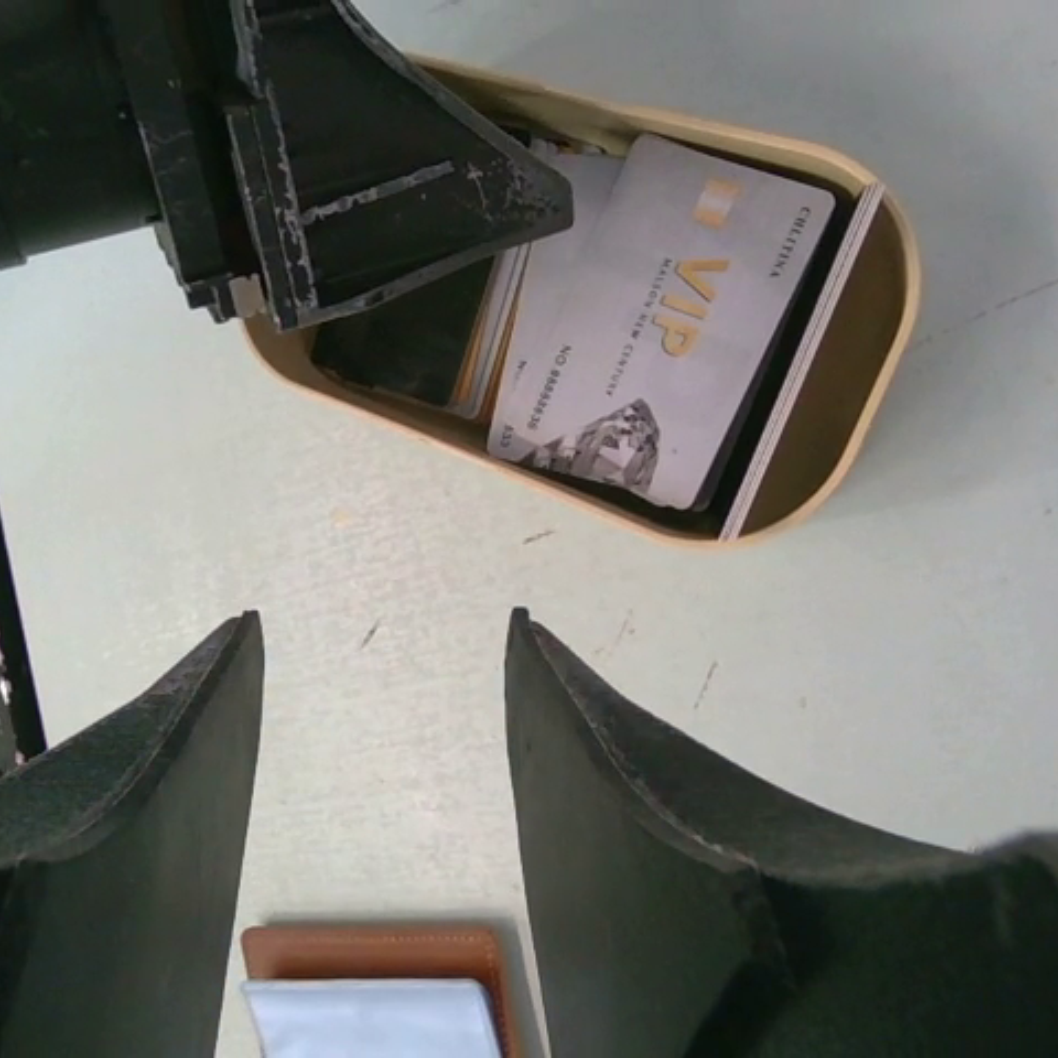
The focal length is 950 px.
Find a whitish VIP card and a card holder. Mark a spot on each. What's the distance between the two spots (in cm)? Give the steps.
Whitish VIP card: at (627, 391), depth ≈ 25.6 cm
Card holder: at (814, 435), depth ≈ 23.5 cm
Gap across the image ≈ 4.4 cm
Depth gap = 25.6 - 23.5 = 2.1 cm
Distance = sqrt(gap across the image^2 + depth gap^2) = sqrt(4.4^2 + 2.1^2) = 4.9 cm
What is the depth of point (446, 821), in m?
0.322
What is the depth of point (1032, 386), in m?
0.241
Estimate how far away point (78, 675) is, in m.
0.399
